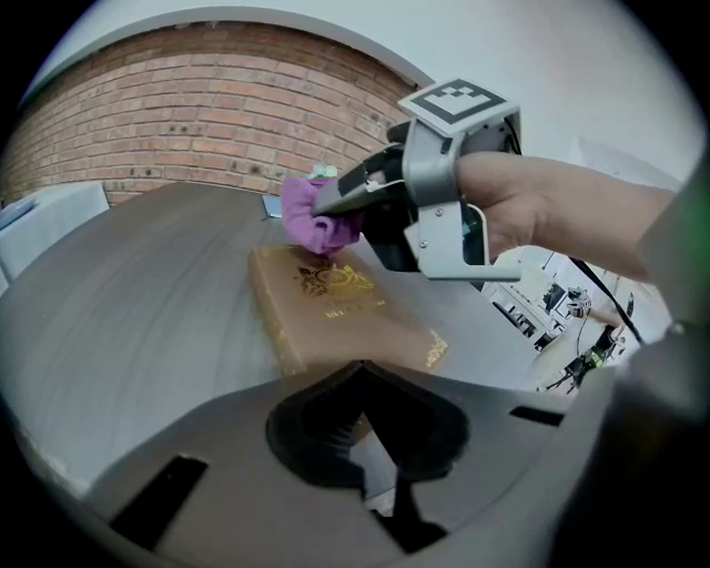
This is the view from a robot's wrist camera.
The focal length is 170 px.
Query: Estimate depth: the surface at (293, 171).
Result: approximately 573 mm
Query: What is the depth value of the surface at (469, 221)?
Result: approximately 93 mm
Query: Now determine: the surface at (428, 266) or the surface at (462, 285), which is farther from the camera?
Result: the surface at (462, 285)
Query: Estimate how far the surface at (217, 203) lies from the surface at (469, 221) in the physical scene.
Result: approximately 568 mm
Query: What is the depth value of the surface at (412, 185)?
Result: approximately 88 mm
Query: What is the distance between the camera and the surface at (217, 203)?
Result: approximately 366 mm
